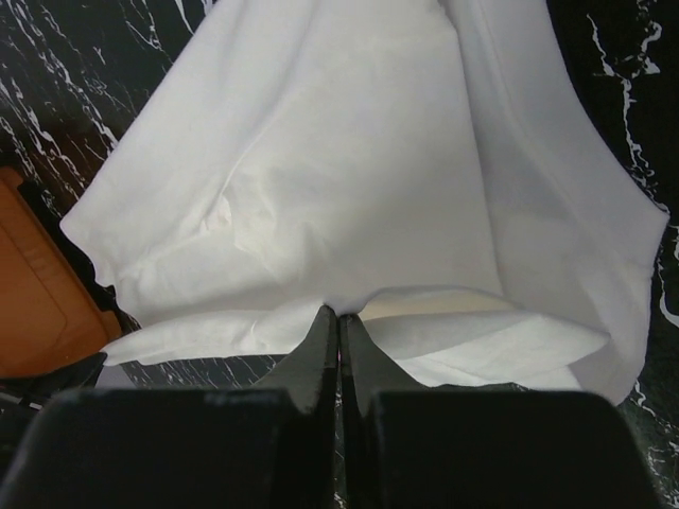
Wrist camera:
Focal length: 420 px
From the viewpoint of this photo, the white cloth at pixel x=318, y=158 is 26.2 cm away.
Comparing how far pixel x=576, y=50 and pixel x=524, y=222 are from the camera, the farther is pixel x=524, y=222.
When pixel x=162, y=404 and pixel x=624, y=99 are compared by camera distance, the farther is pixel x=624, y=99.
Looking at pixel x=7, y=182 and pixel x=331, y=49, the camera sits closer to pixel x=331, y=49.
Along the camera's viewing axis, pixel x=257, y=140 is 28.7 cm out.
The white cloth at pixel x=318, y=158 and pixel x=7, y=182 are 62.2 cm apart.
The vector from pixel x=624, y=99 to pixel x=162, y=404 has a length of 19.8 cm.
